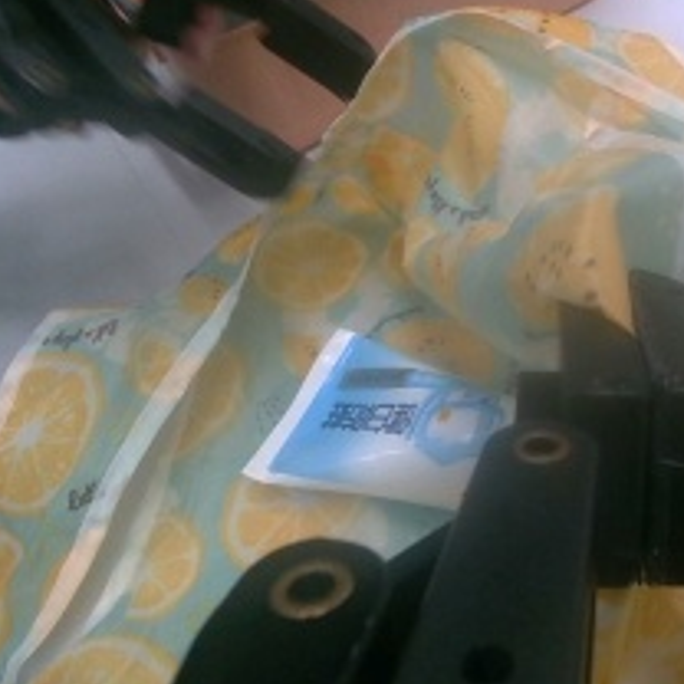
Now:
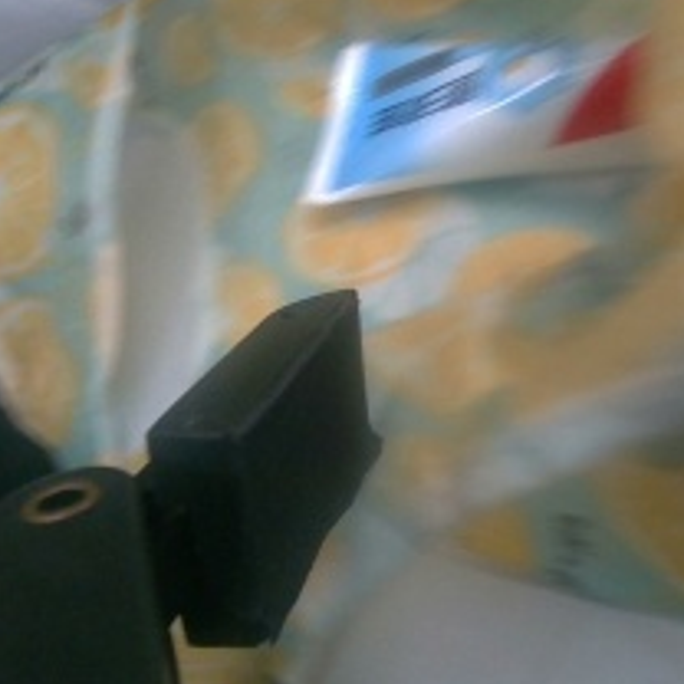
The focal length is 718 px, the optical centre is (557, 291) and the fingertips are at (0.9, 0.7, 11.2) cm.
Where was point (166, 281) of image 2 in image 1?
[114, 537]
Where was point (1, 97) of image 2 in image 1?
[68, 339]
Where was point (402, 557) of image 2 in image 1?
out of view
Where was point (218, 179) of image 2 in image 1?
[198, 418]
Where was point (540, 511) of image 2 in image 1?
out of view
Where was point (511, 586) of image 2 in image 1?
out of view
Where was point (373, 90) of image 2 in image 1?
[344, 379]
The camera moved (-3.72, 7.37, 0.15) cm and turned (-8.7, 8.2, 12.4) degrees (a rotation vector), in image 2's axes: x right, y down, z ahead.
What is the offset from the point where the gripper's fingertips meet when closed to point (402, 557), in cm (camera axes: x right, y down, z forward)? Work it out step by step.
Same point in image 1: out of view, so can't triangulate
Depth ≈ 16.8 cm
Right of the camera = (x − centre x) × depth ÷ focal length = (402 − 557) × 16.8 ÷ 718 = -3.6 cm
Down from the camera = (y − centre y) × depth ÷ focal length = (557 − 291) × 16.8 ÷ 718 = 6.2 cm
From the fingertips = (right, down, depth) − fingertips = (-3.6, 6.2, 16.8) − (0.9, 0.7, 11.2) = (-4.5, 5.5, 5.6) cm
Would closing now pinch that exact spot? no
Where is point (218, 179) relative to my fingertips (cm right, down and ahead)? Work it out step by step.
Same point in image 1: (198, 418)
Lens distortion: small
Corrected for the turn = (198, 418) rotated by (8.7, -8.2, -12.4) degrees = (98, 404)
Disparity in y = 404 − 179 = 225 px
Pixels from centre = 404 − 291 = 113 px
Depth = (focal length × move down − pixels from centre × move ahead) ÷ disparity = (718 × 7.37 − 113 × 0.15) ÷ 225 = (5291.66 − 16.95) ÷ 225 = 5274.71 ÷ 225 = 23.4 cm
Right of the camera = (x − centre x) × depth ÷ focal length = (218 − 557) × 23.4 ÷ 718 = -11.0 cm
Down from the camera = (y − centre y) × depth ÷ focal length = (179 − 291) × 23.4 ÷ 718 = -3.7 cm
From the fingertips = (right, down, depth) − fingertips = (-11.0, -3.7, 23.4) − (0.9, 0.7, 11.2) = (-11.9, -4.4, 12.2) cm
Would closing now pinch that exact spot? no
